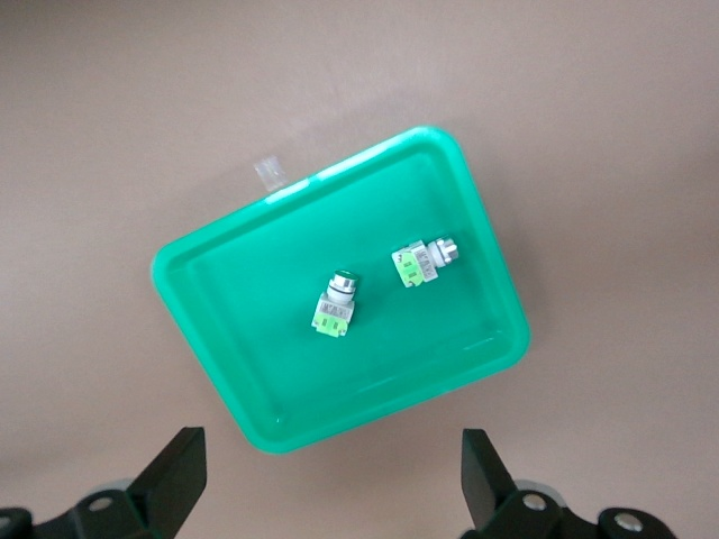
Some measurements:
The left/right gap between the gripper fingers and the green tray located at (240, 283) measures 12 centimetres left.
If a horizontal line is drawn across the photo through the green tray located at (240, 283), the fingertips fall below it.
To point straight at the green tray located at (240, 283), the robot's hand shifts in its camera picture up.
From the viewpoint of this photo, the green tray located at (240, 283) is 47 centimetres away.
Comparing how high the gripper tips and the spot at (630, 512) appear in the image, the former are higher.
